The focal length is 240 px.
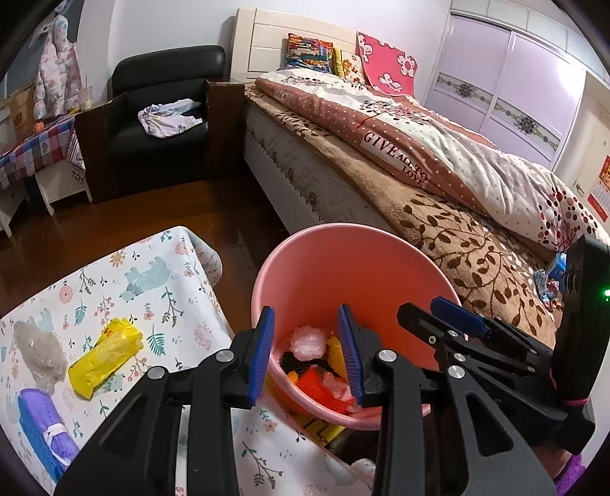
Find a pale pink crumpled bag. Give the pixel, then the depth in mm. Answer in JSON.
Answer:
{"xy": [307, 343], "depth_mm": 343}

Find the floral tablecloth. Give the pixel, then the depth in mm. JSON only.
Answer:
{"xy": [153, 282], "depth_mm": 209}

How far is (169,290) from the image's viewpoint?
20.8cm

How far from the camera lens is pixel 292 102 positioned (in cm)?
73.4

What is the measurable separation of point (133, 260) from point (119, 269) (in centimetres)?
2.1

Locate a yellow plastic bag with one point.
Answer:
[103, 356]

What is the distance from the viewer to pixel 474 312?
0.28m

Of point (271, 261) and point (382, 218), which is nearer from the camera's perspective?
point (271, 261)

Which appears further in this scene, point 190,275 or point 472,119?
point 472,119

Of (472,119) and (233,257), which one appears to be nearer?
(233,257)

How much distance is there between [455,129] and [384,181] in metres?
1.19

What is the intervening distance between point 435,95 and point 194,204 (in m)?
2.87

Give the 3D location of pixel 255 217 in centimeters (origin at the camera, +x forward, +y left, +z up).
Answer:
(105.5, 23.1, 15.8)

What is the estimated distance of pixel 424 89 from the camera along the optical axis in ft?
6.64

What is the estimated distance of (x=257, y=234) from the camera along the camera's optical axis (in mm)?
987

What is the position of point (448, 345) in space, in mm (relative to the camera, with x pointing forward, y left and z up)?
(108, -81, -53)

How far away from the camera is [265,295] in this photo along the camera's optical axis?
205 mm

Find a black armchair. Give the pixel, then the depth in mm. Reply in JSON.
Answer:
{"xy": [160, 99], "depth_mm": 998}

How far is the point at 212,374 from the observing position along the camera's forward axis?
66 millimetres

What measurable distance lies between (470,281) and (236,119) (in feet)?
3.85

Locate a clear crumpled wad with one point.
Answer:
[40, 355]

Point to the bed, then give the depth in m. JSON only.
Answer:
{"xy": [439, 183], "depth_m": 0.410}

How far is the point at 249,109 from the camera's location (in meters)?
1.00
